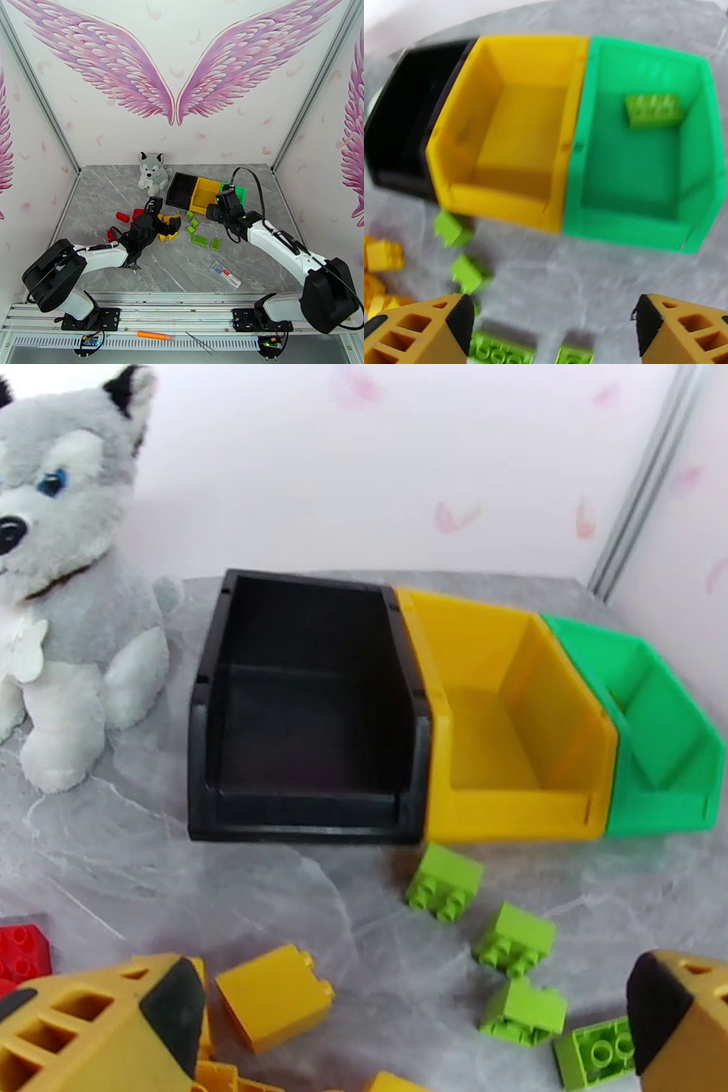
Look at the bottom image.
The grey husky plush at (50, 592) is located 24.4 cm from the end effector's fingertips.
